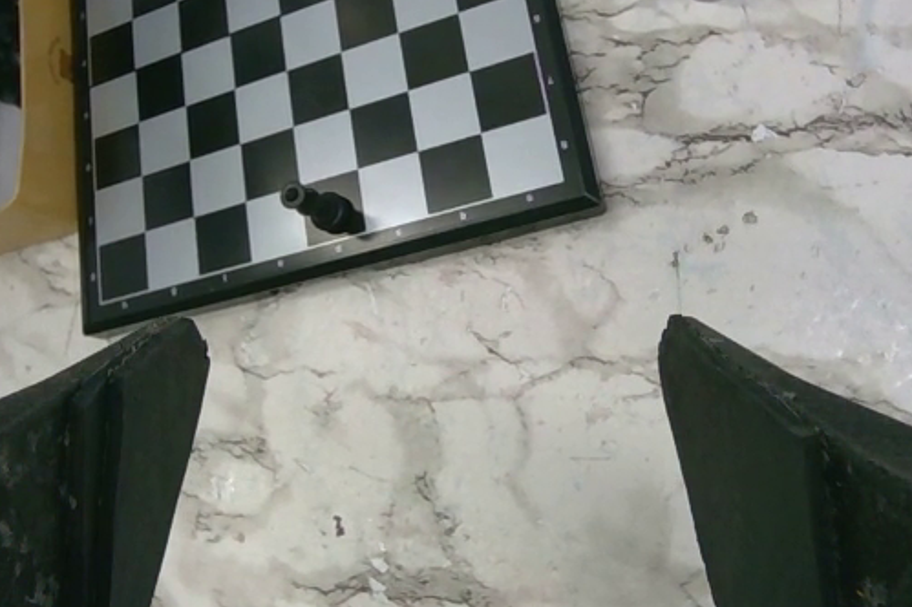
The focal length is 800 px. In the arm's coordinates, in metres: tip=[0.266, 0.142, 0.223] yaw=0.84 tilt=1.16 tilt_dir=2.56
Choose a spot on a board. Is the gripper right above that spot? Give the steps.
Board: pixel (324, 50)
Spot straight below the gripper: (607, 397)
Offset right in the picture: about -0.129 m
Offset up in the picture: about 0.176 m
Picture right, in the arm's axes = (cos(yaw), sin(yaw)) = (cos(0.84), sin(0.84)) = (0.667, 0.745)
Picture up, in the arm's axes = (-sin(yaw), cos(yaw)) = (-0.745, 0.667)
Move = offset right * picture right + offset up * picture up = -0.129 * (0.667, 0.745) + 0.176 * (-0.745, 0.667) = (-0.217, 0.021) m
Target = tip + move = (0.266, 0.142) + (-0.217, 0.021) = (0.049, 0.163) m
Distance to move = sqrt((-0.217)^2 + 0.021^2) = 0.218 m
Lined up (within 0.02 m)? 0.218 >= 0.02, so no
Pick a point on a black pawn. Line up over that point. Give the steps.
Black pawn: pixel (324, 205)
Spot straight below the gripper: (607, 397)
Offset right in the picture: about -0.123 m
Offset up in the picture: about 0.091 m
Picture right, in the arm's axes = (cos(yaw), sin(yaw)) = (cos(0.84), sin(0.84)) = (0.667, 0.745)
Picture up, in the arm's axes = (-sin(yaw), cos(yaw)) = (-0.745, 0.667)
Move = offset right * picture right + offset up * picture up = -0.123 * (0.667, 0.745) + 0.091 * (-0.745, 0.667) = (-0.150, -0.031) m
Target = tip + move = (0.266, 0.142) + (-0.150, -0.031) = (0.116, 0.111) m
Distance to move = sqrt((-0.150)^2 + (-0.031)^2) = 0.153 m
Lined up before the move (within 0.02 m)? 0.153 >= 0.02, so no
